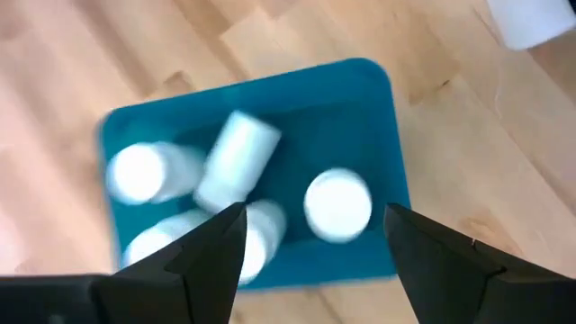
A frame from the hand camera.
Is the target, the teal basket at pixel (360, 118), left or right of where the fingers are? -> right
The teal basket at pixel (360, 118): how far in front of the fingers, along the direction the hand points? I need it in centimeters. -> 13.0
